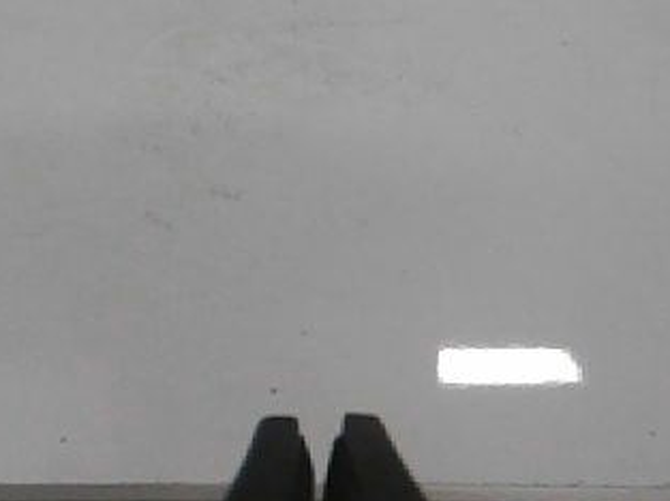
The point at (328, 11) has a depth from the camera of 17.7 cm.
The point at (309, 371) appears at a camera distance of 17.7 cm.
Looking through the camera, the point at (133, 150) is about 17.8 cm away.
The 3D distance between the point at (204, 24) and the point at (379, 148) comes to 3.7 cm.
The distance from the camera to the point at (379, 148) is 17.6 cm.
